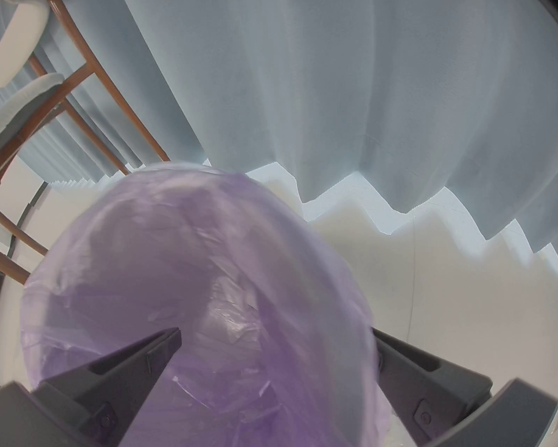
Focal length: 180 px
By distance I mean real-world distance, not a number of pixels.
**Please determine how far apart the point at column 350, row 100 and the point at column 386, row 95 are.**
Around 5cm.

**Is the point at column 177, row 154 or the point at column 350, row 100 the nearer one?**
The point at column 350, row 100.

**Please compare the point at column 386, row 95 and the point at column 260, row 79 and say which is nearer to the camera.**
The point at column 386, row 95.

**Could you estimate how far the point at column 290, row 186 is from the camera?**
Around 40cm.

